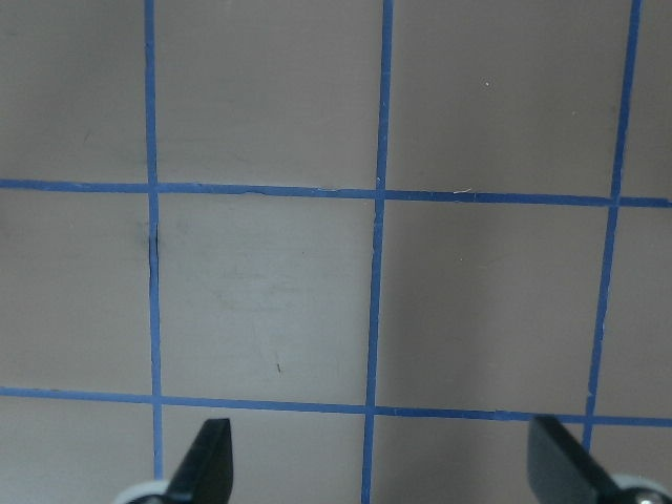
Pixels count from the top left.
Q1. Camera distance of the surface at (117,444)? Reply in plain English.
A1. The range from the camera to the surface at (117,444) is 558 mm.

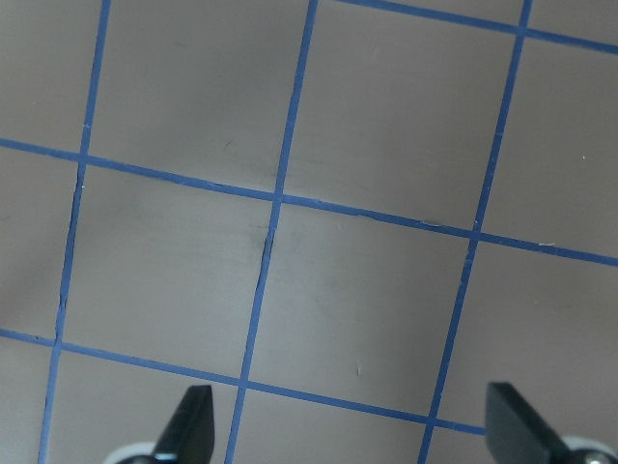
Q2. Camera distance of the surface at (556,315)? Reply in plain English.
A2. The range from the camera to the surface at (556,315) is 540 mm.

